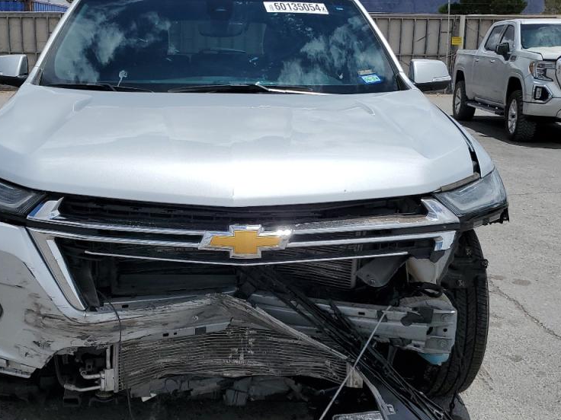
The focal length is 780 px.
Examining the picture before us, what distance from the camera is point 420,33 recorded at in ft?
83.6

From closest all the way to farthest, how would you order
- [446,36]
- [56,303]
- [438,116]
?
[56,303] → [438,116] → [446,36]

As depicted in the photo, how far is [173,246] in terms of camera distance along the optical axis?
2429mm

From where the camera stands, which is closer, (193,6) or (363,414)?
(363,414)

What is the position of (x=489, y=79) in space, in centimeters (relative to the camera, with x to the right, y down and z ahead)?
(346, -216, 1331)

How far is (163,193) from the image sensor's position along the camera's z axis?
96.0 inches

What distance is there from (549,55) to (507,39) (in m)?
1.58

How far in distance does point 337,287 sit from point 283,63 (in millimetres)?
1453

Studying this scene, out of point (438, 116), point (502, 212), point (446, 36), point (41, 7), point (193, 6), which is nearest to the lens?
point (502, 212)

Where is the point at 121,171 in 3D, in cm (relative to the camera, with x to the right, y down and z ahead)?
(-51, -12, 251)

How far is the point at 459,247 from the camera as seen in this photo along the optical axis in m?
2.99

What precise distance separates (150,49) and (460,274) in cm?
194

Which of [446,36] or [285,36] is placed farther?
[446,36]

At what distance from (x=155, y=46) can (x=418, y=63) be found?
1.53m

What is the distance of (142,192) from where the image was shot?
244 cm

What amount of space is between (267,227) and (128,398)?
36.2 inches

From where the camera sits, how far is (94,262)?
267cm

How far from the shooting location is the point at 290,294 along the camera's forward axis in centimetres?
267

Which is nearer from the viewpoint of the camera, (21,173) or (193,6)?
(21,173)

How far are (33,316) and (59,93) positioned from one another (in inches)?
51.0

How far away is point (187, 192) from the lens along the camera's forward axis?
2.44 m

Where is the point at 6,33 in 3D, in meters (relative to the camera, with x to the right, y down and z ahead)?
(-8.85, -5.69, 24.98)

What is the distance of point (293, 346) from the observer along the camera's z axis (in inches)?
104
